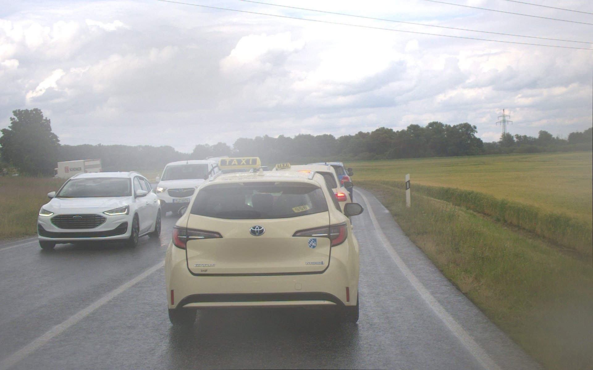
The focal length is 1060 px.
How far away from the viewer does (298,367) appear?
8.31 m

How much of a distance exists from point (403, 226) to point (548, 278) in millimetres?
11178

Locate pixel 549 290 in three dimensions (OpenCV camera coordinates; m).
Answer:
(2.95, 1.26, 12.24)

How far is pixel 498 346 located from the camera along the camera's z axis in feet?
28.7

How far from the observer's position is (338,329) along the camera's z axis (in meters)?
9.44

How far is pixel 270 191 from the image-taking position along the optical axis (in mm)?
9170

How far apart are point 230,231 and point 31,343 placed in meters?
1.96

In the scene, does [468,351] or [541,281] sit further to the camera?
[541,281]

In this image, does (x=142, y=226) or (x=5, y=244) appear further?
(x=5, y=244)

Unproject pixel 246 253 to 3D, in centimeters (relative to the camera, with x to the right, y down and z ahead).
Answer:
(-40, 60, 886)

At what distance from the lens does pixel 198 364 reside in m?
8.55

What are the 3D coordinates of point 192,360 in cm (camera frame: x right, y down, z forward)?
(-81, 142, 842)

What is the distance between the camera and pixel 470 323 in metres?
9.95

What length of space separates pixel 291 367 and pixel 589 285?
718cm

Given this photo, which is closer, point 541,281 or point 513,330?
point 513,330

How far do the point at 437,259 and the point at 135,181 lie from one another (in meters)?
8.16

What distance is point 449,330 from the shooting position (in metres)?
9.59

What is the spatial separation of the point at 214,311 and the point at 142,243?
11891 mm

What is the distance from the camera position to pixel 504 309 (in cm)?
1059

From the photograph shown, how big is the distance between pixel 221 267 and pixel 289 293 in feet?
2.00

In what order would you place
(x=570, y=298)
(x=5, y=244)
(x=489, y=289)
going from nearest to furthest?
(x=570, y=298)
(x=489, y=289)
(x=5, y=244)

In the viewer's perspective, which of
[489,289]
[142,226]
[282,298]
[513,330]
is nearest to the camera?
[282,298]

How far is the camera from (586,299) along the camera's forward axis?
1141 centimetres
